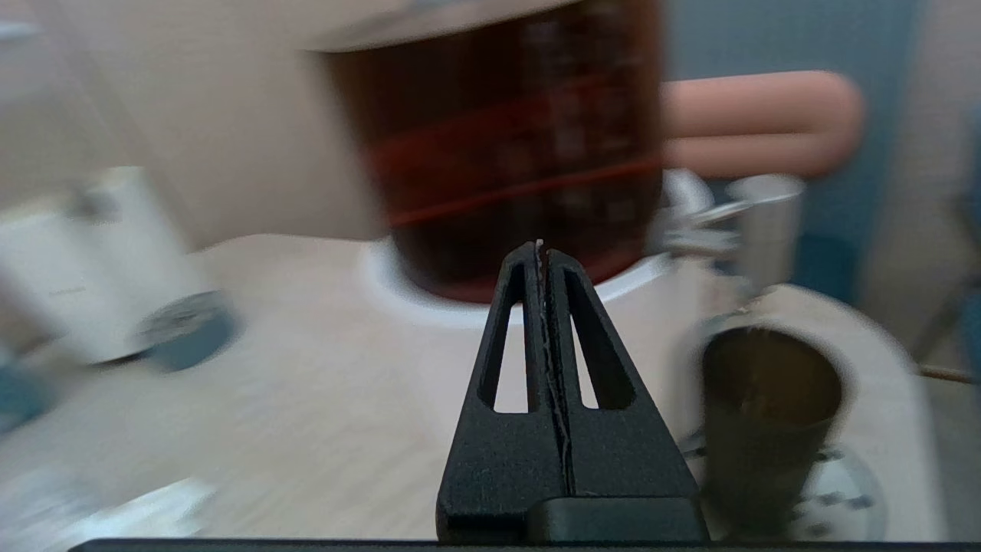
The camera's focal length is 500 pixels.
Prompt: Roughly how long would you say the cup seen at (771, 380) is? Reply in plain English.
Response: In the real world, the longest dimension of the cup seen at (771, 380) is about 12.3 cm.

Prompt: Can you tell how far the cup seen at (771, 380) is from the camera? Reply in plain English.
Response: The cup seen at (771, 380) sits 31.3 cm from the camera.

